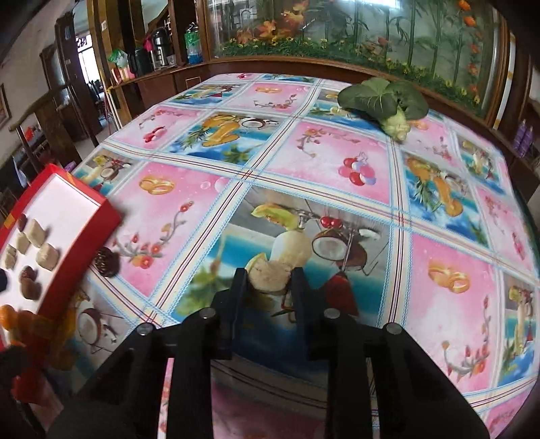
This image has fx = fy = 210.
Checking: how far is the spot at pixel <224, 310> from my camera right now (cm)? No need to be exact. Don't use digits. -> Eight centimetres.
Checking: how far is the spot at pixel <268, 283> from my camera right now (cm)? No need to be exact. Don't use digits. -> Twelve centimetres.
Checking: how far is the spot at pixel <312, 155> from my camera right now (cm)? No need to be exact. Don't use digits. -> Twenty-one centimetres.
Checking: how far is the spot at pixel <347, 315> from my camera right now (cm)? No need to be exact. Don't use digits. -> Seven centimetres.
Checking: how far is the spot at pixel <128, 112> from my camera right now (cm)? No need to be exact. Don't use digits. -> One hundred forty-five centimetres.
Checking: how far is the spot at pixel <118, 228> from my camera right now (cm)? No need to be exact. Don't use digits. -> Sixteen centimetres.
The spot at pixel <312, 155> and the spot at pixel <128, 112>: distance (cm)? No need to be exact. Don't use digits. -> Two hundred nine centimetres.
From this vantage point, how far off is the spot at pixel <225, 361> (cm)? No need to be exact. Don't use digits. -> Ten centimetres.
